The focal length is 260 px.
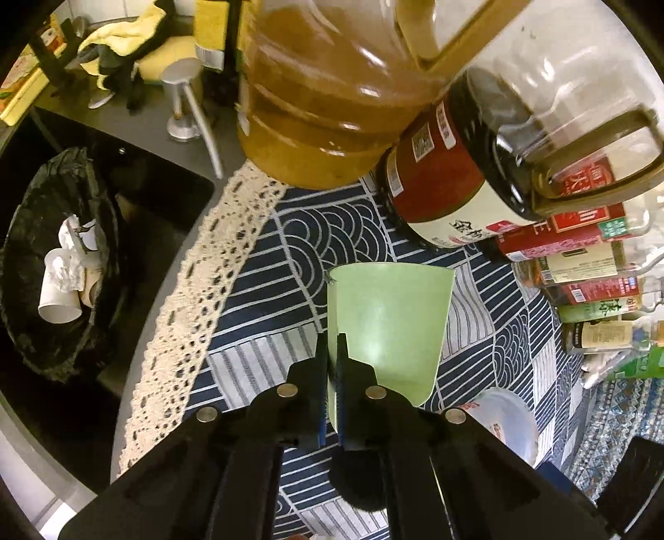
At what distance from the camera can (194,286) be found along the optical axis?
14.1 cm

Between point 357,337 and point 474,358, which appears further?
point 474,358

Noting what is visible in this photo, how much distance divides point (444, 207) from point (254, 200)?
12.0 cm

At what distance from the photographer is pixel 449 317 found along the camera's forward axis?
192 millimetres

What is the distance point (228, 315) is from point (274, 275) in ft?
0.125

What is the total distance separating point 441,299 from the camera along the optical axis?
13.0 centimetres

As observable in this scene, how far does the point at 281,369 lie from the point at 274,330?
0.085 feet

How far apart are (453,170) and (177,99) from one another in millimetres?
172

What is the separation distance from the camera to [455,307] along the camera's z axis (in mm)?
196

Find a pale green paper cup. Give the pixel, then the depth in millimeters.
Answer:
(387, 328), 131 millimeters

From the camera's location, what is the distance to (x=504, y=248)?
189mm

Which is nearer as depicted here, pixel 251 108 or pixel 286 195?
pixel 251 108

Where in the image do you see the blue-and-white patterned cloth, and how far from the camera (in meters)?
[291,233], 0.165 meters

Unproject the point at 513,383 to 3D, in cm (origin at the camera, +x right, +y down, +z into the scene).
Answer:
(19.9, 11.7, 21.4)

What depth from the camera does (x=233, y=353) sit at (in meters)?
0.145

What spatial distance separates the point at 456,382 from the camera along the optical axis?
191 millimetres

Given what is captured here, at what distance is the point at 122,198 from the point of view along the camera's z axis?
192 millimetres

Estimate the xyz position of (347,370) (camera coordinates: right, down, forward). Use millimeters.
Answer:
(5, 34, 90)

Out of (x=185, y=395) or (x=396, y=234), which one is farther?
(x=396, y=234)
